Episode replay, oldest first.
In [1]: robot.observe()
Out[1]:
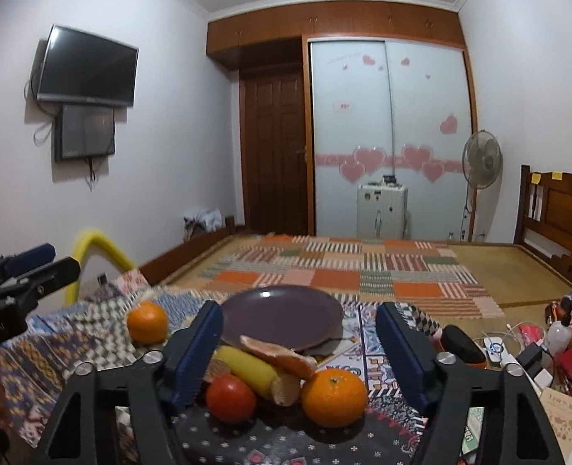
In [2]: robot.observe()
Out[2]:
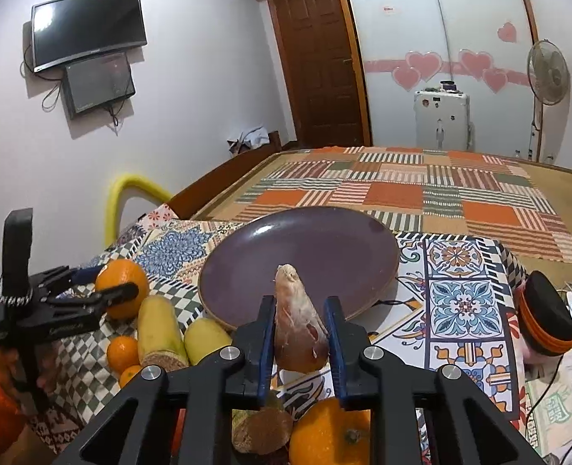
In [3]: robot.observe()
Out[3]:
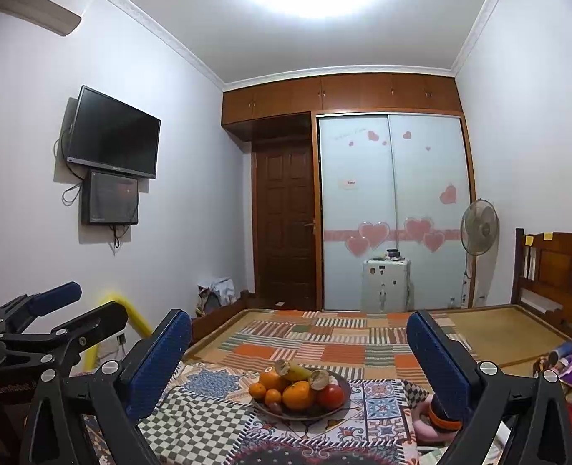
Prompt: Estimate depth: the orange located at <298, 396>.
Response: 0.39m.

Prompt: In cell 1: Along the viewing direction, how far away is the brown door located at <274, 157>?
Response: 2.89m.

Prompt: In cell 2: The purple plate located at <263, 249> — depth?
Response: 0.29m.

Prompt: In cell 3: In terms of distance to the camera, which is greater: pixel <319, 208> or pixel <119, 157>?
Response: Pixel <319, 208>.

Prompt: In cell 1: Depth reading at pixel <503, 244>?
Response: 1.20m.

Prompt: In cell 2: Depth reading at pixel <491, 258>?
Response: 0.20m.

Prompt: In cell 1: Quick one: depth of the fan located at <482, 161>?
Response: 1.35m.

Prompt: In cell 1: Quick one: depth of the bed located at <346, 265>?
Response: 1.08m.

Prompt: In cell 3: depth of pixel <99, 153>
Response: 1.10m.

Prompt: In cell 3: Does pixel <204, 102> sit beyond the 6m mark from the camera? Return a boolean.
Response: False

